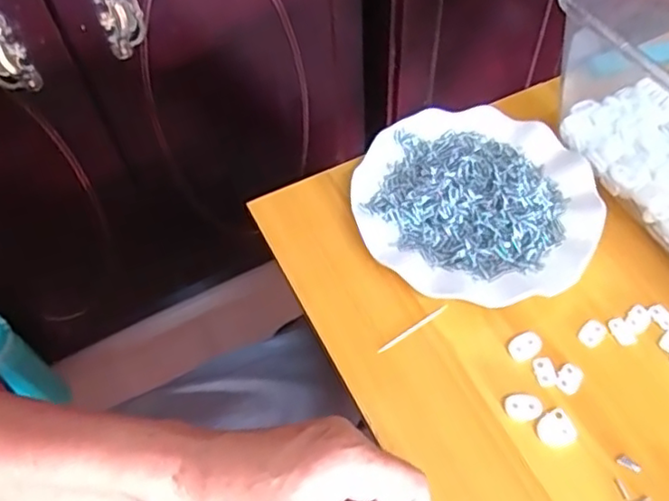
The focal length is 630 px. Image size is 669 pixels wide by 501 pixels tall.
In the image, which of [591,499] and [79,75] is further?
[79,75]

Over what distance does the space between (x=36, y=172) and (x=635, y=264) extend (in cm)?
61.0

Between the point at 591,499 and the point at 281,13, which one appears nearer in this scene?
the point at 591,499

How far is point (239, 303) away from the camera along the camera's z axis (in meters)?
1.034

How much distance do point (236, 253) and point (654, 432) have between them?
67.3 cm

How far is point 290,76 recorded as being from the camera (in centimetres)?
74.3

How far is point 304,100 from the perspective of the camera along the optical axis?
786 millimetres

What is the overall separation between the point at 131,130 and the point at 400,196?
1.261 ft

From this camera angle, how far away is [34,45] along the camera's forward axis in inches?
23.46

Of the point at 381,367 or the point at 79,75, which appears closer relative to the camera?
the point at 381,367

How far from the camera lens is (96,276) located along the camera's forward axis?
2.847ft

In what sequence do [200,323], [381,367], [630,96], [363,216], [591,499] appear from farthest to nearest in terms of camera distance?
[200,323]
[630,96]
[363,216]
[381,367]
[591,499]

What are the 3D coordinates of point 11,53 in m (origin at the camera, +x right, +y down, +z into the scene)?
(-0.302, -0.184, 0.583)

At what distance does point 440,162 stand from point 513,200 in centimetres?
6.7

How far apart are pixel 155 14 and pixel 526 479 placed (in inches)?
21.28

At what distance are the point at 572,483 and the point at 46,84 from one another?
0.586 metres

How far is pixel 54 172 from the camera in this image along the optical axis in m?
0.708

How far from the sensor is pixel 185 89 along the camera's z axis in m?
0.709

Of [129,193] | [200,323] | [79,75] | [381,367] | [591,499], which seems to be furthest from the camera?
[200,323]

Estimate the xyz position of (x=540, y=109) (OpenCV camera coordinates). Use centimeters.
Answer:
(18.3, -12.5, 55.7)

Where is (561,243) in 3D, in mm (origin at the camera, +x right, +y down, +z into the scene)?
(167, -5, 460)

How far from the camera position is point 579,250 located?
452 millimetres

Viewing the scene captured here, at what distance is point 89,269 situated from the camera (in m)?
0.850
